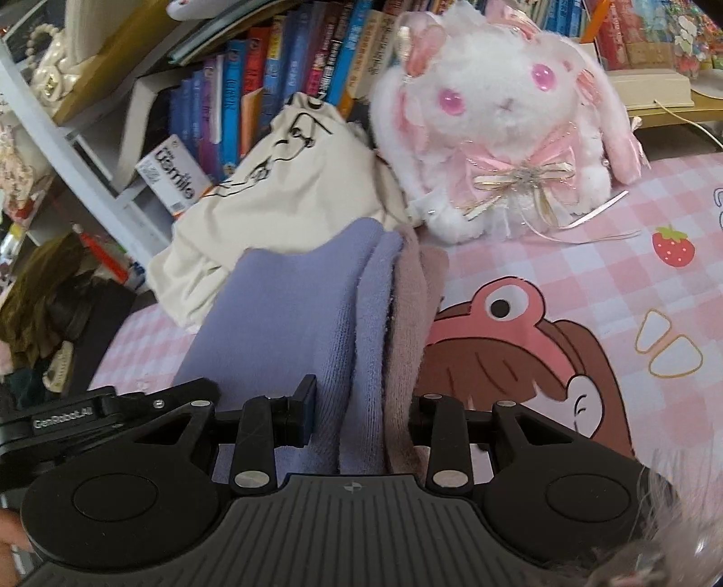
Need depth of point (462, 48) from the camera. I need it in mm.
I'd say 147 mm.
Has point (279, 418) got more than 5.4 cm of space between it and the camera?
Yes
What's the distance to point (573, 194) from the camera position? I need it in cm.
Estimated at 19.0 cm.
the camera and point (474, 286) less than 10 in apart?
Yes
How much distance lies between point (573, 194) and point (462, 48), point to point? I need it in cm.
12.3 cm or so.
